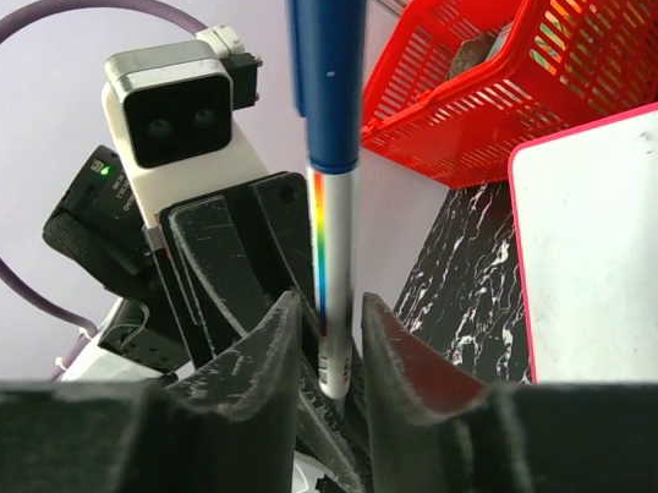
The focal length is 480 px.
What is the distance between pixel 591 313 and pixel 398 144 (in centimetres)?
43.1

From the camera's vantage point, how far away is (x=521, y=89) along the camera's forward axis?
49.7 centimetres

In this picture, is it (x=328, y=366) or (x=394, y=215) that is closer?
(x=328, y=366)

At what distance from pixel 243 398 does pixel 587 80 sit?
0.572 m

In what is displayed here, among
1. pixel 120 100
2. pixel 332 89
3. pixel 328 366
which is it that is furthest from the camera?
pixel 120 100

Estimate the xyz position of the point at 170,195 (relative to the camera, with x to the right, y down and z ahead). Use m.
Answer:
(-0.066, -0.021, 0.201)

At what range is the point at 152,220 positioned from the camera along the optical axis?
19.9cm

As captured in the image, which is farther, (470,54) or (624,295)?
(470,54)

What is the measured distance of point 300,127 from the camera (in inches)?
34.73

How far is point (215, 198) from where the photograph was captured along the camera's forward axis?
0.187m

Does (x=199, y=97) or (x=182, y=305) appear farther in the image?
(x=182, y=305)

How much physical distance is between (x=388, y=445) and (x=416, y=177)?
90.2 centimetres

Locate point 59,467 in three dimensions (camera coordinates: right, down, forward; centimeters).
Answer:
(-1.7, 1.4, 3.1)

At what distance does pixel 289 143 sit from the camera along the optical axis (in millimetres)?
878

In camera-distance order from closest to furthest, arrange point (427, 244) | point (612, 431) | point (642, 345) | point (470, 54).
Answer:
point (612, 431)
point (642, 345)
point (470, 54)
point (427, 244)

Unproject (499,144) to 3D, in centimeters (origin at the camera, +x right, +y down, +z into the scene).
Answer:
(23.4, -13.9, 64.9)

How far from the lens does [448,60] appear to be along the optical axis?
3.007 ft

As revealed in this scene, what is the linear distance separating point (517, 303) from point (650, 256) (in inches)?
11.01

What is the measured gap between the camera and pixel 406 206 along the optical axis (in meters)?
0.948

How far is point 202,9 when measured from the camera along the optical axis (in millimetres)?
815

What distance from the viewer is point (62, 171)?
74.2cm

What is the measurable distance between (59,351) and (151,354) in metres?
0.562

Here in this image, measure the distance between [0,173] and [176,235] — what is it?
2.290 ft
